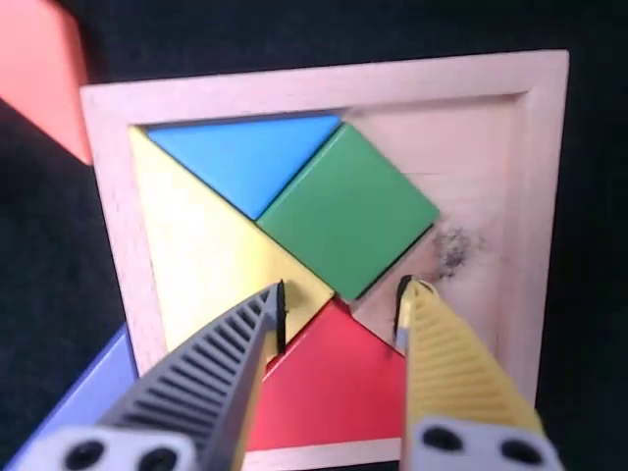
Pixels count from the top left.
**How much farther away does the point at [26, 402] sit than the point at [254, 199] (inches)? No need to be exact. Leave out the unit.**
1

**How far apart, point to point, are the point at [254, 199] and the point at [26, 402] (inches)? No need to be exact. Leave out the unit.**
4

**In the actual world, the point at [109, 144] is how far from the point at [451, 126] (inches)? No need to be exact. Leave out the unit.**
3

